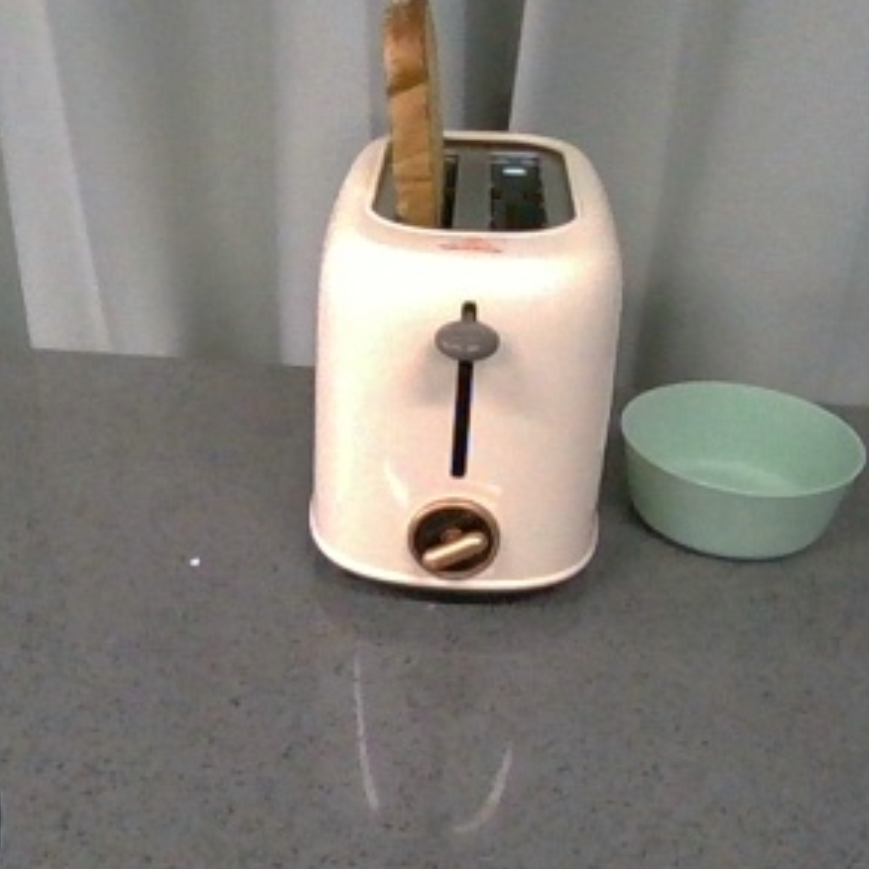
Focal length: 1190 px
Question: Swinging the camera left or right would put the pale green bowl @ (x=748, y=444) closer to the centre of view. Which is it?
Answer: right

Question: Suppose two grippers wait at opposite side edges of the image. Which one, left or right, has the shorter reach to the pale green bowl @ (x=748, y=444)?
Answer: right

